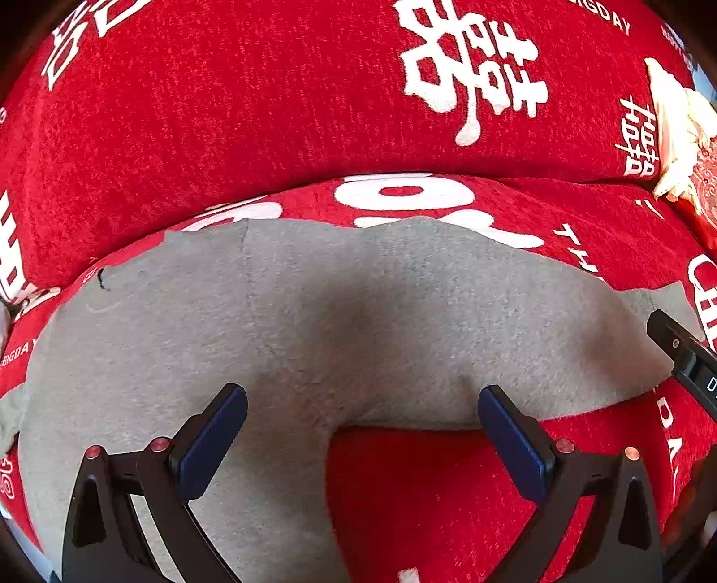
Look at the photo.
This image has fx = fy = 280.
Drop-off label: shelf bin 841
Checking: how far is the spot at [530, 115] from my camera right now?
Depth: 0.210 m.
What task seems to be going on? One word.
Folding
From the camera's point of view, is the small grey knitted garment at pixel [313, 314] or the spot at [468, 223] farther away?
The spot at [468, 223] is further away.
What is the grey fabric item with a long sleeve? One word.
Shirt
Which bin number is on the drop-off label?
Bin 841
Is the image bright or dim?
Bright and fairly clear
